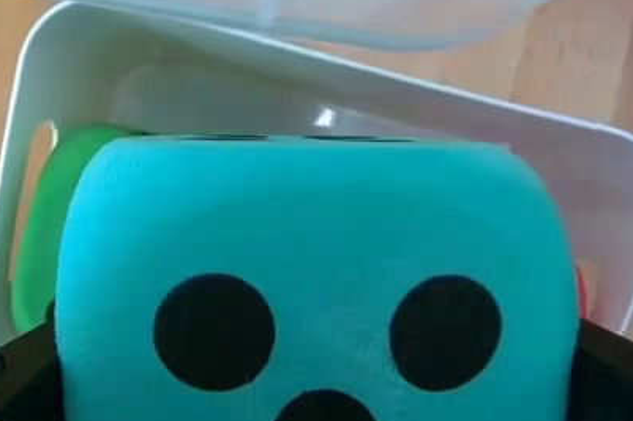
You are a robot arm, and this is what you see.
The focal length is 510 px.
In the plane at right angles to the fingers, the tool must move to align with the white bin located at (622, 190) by 4.3 inches to the right and 0.3 inches up.
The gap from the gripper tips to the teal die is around 1.6 inches.
